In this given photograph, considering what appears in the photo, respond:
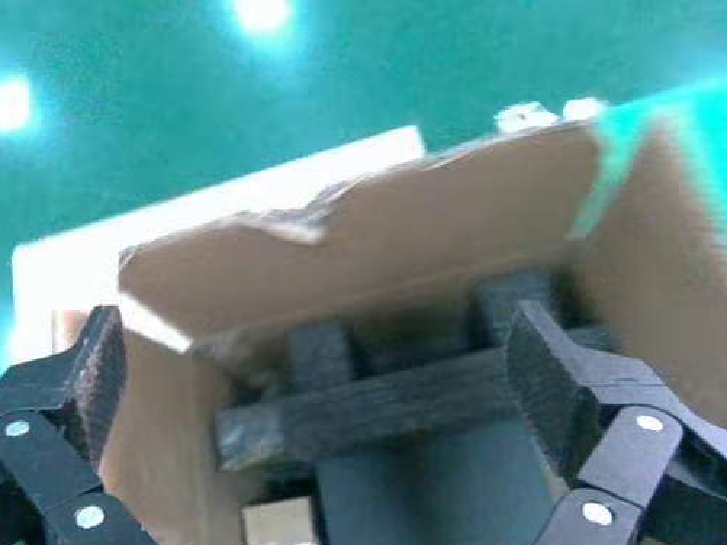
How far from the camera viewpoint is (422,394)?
0.966ft

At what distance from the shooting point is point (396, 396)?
0.295 m

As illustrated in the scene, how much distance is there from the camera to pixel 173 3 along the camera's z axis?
1.632 feet

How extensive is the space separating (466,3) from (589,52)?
0.298ft

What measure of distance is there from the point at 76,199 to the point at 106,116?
0.071 m

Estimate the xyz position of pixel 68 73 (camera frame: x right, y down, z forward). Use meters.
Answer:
(-0.242, -0.165, 0.495)

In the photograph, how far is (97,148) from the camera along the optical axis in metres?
0.476

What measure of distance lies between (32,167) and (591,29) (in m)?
0.423

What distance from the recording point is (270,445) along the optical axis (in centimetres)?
29.6

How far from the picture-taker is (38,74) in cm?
49.8

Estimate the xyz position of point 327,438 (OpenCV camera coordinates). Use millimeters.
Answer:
(-18, 78, 294)

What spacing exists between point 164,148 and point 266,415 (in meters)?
0.258

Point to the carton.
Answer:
(382, 236)

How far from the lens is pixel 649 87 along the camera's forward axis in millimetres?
439

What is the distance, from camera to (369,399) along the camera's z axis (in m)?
0.295
